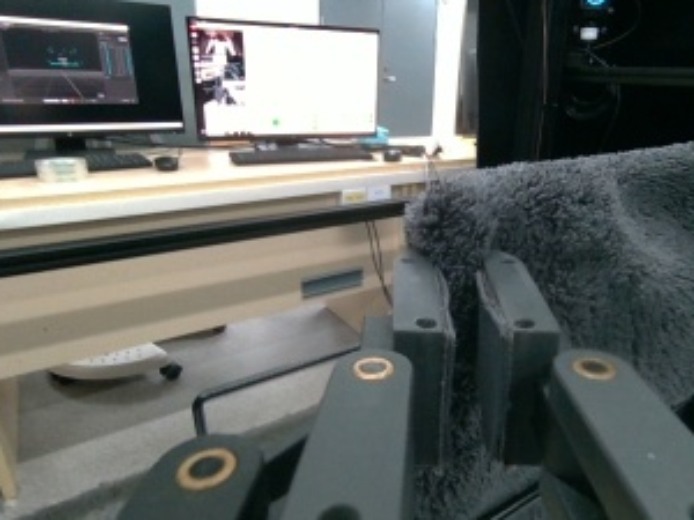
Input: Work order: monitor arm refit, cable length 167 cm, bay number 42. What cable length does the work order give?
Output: The work order gives a cable length of 167 cm.
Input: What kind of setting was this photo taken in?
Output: An office or lab
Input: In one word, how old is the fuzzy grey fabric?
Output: Unknown
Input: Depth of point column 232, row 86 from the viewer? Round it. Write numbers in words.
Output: One hundred fifty-eight centimetres
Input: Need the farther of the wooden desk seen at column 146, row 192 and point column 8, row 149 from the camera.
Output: Point column 8, row 149
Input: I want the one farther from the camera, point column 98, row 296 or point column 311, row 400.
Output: Point column 311, row 400
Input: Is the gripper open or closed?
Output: Partly open
